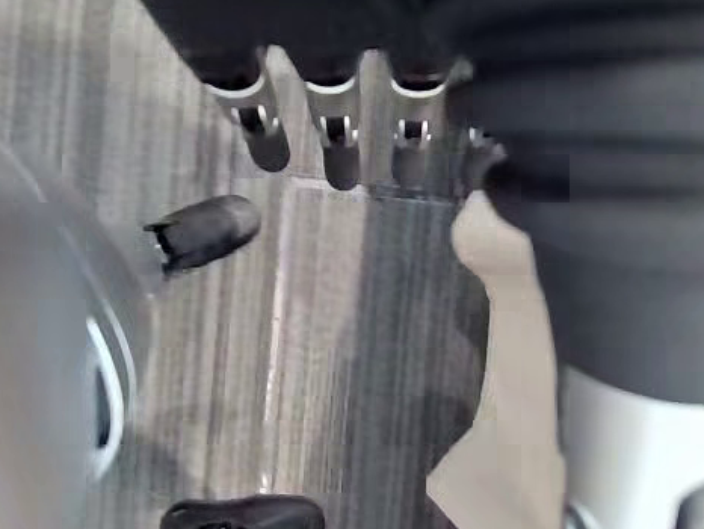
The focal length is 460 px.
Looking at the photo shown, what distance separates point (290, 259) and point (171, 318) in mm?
142

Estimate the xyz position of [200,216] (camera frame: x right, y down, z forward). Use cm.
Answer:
(-15.9, -5.1, 49.3)

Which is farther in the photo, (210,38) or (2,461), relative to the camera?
(2,461)

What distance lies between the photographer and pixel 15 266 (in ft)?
0.542

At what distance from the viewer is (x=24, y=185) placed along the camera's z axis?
7.27 inches

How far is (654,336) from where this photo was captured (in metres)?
0.052

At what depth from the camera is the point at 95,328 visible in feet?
0.673

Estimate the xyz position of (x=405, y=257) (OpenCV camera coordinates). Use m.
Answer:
(0.067, -0.008, 0.558)

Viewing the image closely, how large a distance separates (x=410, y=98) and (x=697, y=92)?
0.092 meters

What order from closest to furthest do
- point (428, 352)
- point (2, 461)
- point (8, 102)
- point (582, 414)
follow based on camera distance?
point (582, 414), point (2, 461), point (8, 102), point (428, 352)

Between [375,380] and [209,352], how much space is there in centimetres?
19.6

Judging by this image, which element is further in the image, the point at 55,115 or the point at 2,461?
the point at 55,115

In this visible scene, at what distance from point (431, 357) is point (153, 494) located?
1.153ft

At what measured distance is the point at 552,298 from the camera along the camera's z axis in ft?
0.202

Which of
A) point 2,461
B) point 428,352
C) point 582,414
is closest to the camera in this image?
point 582,414

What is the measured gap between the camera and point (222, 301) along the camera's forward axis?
526mm

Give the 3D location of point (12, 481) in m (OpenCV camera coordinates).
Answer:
(-0.108, 0.069, 0.158)

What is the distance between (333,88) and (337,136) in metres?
0.027

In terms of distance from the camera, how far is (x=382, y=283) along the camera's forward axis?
55.5 cm

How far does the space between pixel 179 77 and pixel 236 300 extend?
0.811 feet

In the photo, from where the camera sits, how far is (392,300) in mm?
559

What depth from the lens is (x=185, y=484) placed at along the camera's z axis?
0.548 meters
